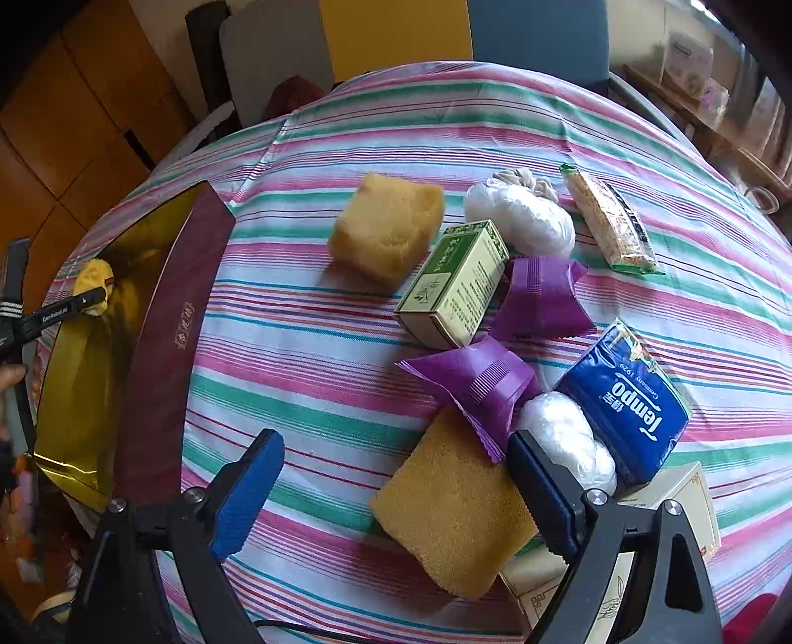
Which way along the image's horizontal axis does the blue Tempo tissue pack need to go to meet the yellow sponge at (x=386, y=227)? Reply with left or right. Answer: left
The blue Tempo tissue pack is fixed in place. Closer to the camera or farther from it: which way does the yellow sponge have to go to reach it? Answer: closer
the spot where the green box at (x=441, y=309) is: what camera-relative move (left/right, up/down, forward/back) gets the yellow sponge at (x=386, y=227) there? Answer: right 2.6 centimetres, down 5.6 centimetres and back 3.9 centimetres
